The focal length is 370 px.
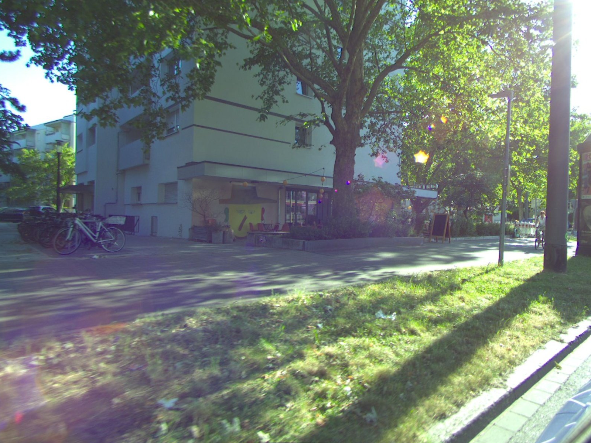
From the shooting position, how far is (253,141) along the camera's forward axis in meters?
18.2

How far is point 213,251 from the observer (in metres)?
9.67

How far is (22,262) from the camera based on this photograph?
697 centimetres

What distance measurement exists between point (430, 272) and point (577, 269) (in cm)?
500

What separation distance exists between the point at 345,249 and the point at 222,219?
758 centimetres

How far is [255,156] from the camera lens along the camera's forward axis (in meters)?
18.3

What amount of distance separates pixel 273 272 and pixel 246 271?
52 centimetres

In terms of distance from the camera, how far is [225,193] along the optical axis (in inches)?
677

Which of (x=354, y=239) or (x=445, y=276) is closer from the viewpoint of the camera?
(x=445, y=276)

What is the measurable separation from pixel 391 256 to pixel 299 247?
2739 mm

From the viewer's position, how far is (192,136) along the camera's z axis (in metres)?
16.0

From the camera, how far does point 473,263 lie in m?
9.36

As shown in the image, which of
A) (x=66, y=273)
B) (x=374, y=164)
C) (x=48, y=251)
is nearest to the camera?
(x=66, y=273)

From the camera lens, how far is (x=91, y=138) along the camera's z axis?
79.9 ft

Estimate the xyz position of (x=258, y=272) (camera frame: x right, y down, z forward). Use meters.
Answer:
(-0.72, 0.94, 7.01)

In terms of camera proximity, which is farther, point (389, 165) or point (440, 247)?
point (389, 165)

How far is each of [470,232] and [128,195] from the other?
21.0m

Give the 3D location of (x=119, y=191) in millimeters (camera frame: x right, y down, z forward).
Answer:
(-11363, -1879, 23424)

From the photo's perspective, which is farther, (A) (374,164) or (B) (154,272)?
(A) (374,164)

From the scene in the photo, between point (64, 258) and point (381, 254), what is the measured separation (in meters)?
8.05

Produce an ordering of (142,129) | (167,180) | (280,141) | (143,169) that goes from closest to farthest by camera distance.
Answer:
(142,129) < (167,180) < (280,141) < (143,169)

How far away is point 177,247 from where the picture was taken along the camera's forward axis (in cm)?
1095

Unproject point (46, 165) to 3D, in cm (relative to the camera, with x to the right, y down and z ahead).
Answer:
(-3458, -743, 4994)
